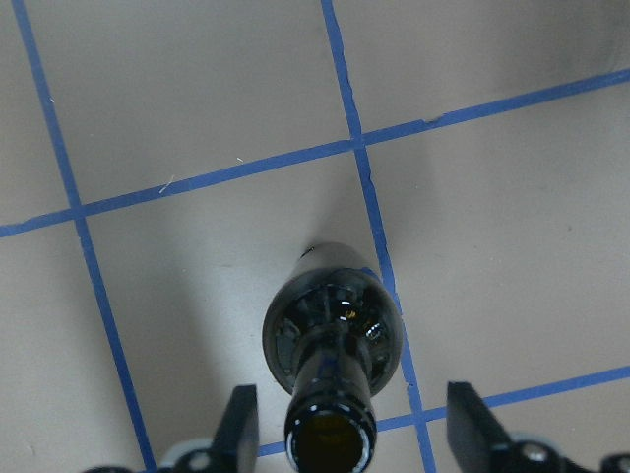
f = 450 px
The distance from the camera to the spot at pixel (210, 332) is 15.3in.
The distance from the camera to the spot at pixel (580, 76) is 14.1in.
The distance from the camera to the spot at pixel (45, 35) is 14.4in.
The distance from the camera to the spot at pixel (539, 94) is 14.2in.
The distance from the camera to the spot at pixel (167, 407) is 15.7in.
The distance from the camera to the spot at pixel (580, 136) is 14.3in.
